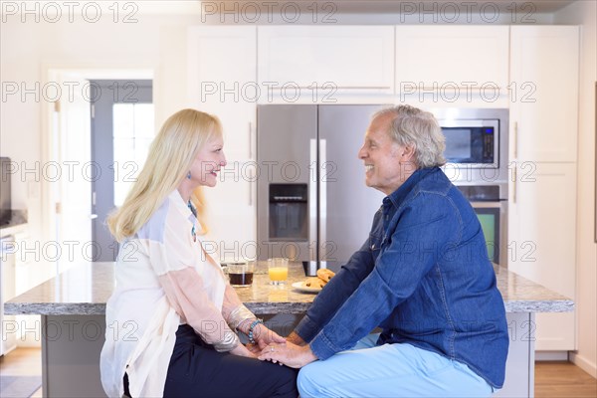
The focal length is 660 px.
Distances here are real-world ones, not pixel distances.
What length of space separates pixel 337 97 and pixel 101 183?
3.05m

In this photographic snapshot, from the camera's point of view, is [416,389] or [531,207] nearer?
[416,389]

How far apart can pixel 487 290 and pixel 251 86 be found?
2.55 meters

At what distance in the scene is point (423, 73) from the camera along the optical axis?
4.01 m

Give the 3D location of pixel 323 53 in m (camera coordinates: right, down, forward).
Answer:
(0.15, -0.88, 3.98)

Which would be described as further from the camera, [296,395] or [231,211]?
[231,211]

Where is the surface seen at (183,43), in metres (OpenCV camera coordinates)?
(-0.79, -1.07, 4.51)

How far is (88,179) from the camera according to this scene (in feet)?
18.2

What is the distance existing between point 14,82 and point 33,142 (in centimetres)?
43

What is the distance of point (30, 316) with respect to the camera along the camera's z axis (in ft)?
15.3

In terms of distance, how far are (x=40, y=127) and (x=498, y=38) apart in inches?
122

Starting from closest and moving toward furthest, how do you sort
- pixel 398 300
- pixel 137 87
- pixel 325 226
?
pixel 398 300 < pixel 325 226 < pixel 137 87

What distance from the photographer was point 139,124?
243 inches

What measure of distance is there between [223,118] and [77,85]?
1.48 meters

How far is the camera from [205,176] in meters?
1.91

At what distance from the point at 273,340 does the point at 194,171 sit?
0.54 metres

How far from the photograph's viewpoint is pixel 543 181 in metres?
4.09

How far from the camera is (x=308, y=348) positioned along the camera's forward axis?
69.7 inches

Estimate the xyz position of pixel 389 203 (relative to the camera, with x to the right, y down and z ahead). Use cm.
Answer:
(26, 1, 189)

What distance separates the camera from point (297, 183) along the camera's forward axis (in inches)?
156

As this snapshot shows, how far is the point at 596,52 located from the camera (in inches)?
152

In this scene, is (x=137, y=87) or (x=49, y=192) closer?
(x=49, y=192)

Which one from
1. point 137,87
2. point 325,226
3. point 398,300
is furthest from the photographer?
point 137,87
